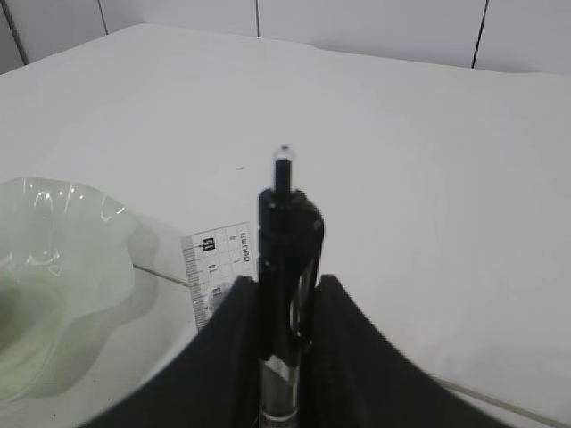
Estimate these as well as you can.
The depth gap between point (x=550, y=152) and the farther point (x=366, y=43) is 29.9 centimetres.
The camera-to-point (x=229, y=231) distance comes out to 17.6 centimetres.
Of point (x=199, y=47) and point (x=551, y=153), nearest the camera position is point (x=551, y=153).
